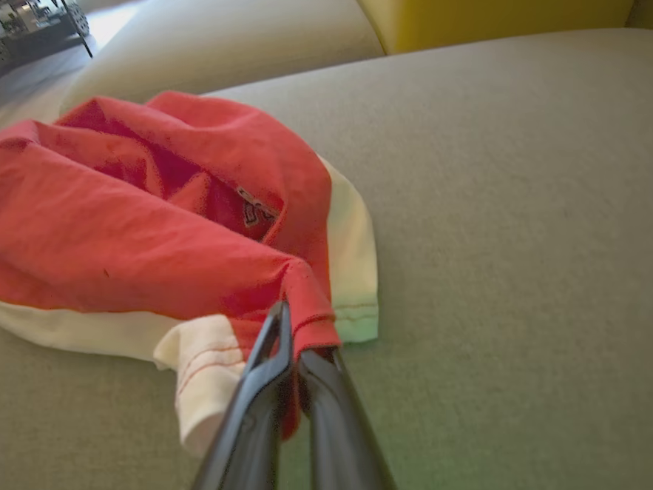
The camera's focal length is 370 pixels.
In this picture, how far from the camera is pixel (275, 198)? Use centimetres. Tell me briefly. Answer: Roughly 15.9cm.
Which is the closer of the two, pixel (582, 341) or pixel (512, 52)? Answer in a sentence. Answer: Pixel (582, 341) is nearer the lens.
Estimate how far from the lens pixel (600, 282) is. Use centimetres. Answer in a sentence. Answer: It's 17.5cm away.
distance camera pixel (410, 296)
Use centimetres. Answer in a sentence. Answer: I'd say 18.1cm.
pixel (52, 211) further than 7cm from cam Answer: yes
